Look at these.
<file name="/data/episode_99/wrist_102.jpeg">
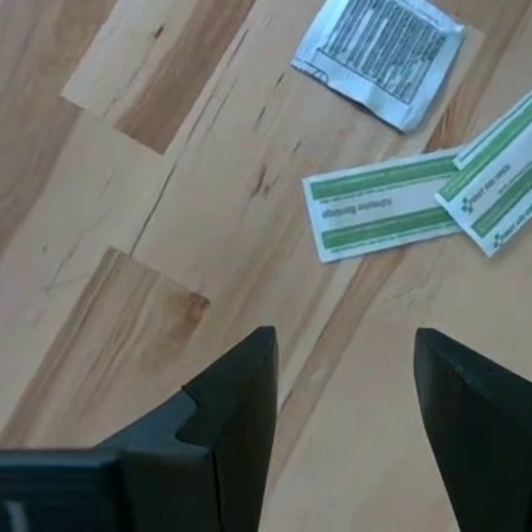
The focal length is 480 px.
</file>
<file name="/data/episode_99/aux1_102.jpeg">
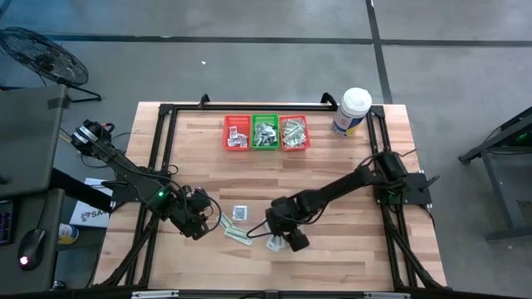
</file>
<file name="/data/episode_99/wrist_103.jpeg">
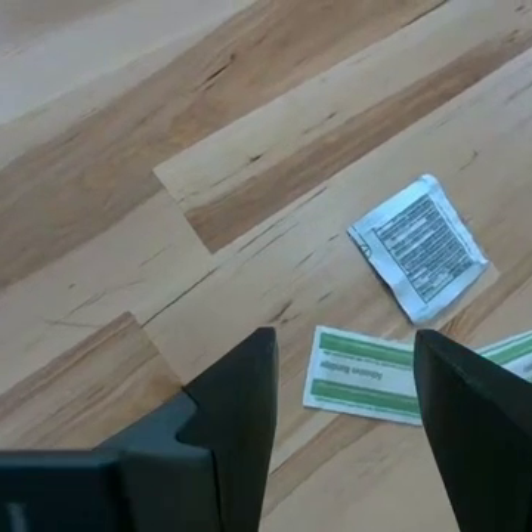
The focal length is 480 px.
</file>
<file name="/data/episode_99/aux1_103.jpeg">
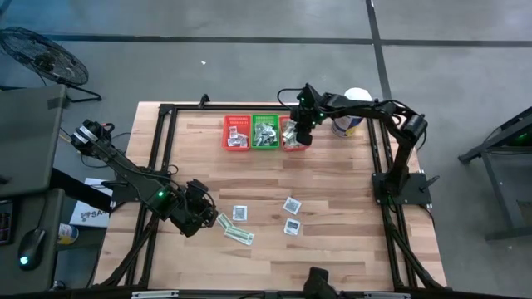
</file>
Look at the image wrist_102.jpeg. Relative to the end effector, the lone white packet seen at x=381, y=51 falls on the right.
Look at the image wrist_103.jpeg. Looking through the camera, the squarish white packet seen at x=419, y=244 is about 22.5 cm away.
